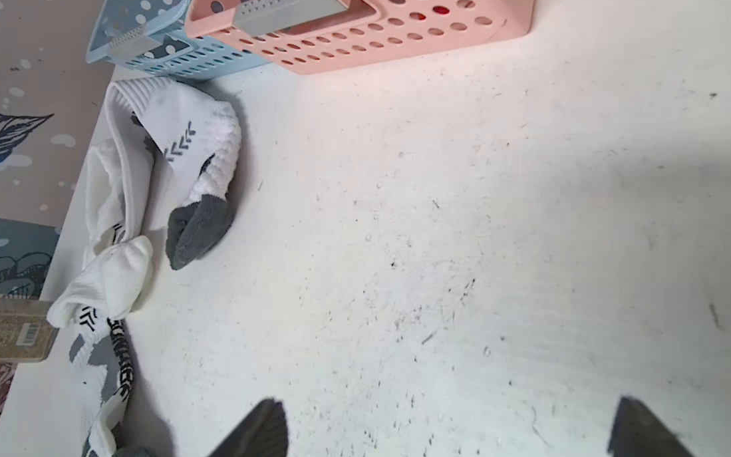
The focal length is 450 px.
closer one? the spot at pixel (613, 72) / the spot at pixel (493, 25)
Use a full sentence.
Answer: Of the spot at pixel (613, 72) and the spot at pixel (493, 25), the camera is closer to the spot at pixel (613, 72).
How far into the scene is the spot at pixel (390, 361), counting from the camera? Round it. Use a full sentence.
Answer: The estimated depth of the spot at pixel (390, 361) from the camera is 24 cm.
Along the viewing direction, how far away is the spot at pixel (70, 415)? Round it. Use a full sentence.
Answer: The camera's distance to the spot at pixel (70, 415) comes out to 50 cm.
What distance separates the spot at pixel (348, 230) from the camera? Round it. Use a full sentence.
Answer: In camera coordinates, the spot at pixel (348, 230) has a depth of 28 cm.
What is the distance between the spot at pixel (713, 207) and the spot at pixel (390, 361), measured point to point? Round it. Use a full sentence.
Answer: distance from the spot at pixel (713, 207) to the spot at pixel (390, 361) is roughly 16 cm
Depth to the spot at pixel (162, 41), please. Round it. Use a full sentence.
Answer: Seen from the camera, the spot at pixel (162, 41) lies at a depth of 35 cm.
